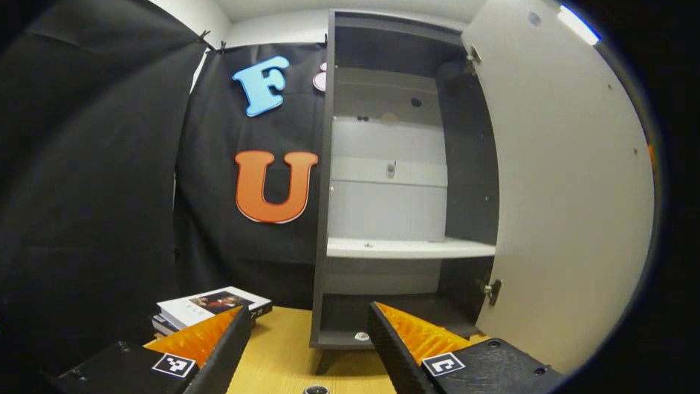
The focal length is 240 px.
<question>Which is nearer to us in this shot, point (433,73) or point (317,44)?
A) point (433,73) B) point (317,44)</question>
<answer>A)</answer>
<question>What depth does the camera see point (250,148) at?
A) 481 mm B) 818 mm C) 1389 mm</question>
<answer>B)</answer>
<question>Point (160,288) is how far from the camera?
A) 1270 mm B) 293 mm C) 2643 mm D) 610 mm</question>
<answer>D)</answer>
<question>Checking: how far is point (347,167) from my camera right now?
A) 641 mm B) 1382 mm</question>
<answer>A)</answer>
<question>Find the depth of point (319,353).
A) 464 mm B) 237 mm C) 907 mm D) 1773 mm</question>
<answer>A)</answer>
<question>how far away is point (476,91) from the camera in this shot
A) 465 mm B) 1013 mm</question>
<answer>A)</answer>
